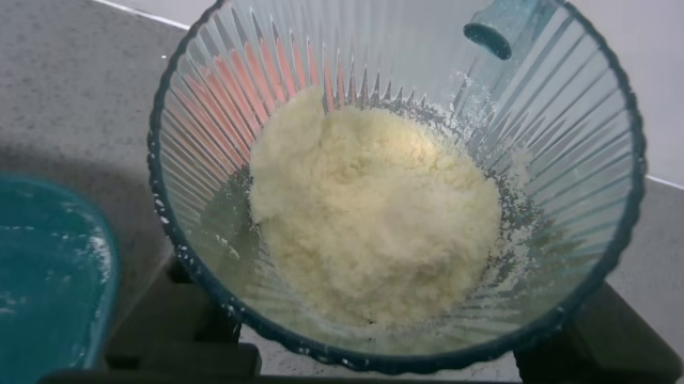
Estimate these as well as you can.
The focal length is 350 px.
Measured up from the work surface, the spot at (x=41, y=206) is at 0.052 metres.
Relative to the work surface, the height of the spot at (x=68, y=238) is 0.017 metres.
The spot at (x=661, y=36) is 0.162 metres above the work surface.
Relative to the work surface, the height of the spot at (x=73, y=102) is 0.000 metres.
